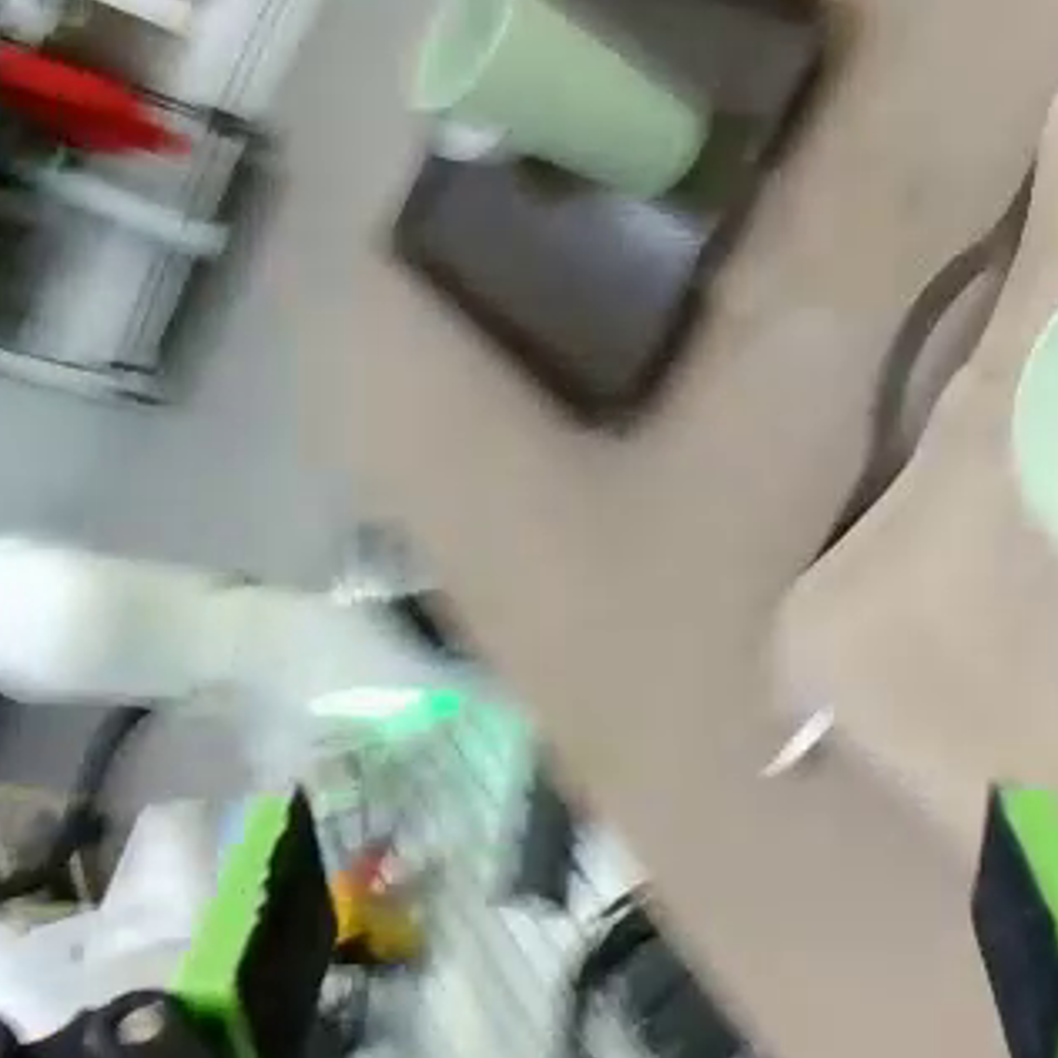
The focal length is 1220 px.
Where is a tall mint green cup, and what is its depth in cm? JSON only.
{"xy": [510, 65], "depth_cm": 60.4}
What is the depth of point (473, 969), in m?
0.896
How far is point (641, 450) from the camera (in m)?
0.686
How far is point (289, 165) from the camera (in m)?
3.685
